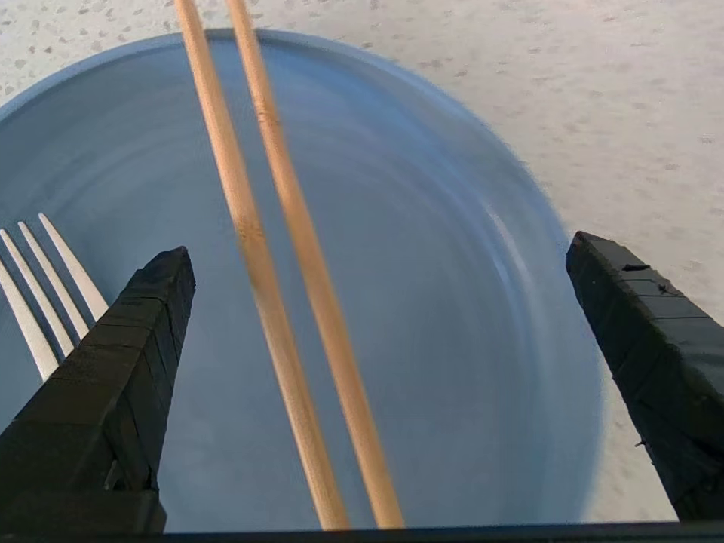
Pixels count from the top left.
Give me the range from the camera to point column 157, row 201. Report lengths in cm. Close to 15.4 cm.
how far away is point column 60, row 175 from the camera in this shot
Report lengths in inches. Looks like 5.7 in.
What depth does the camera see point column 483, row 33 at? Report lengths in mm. Roughly 179 mm from the viewpoint.
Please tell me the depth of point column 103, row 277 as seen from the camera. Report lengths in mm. About 149 mm.
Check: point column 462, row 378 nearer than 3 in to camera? no
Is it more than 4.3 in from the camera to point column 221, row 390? yes
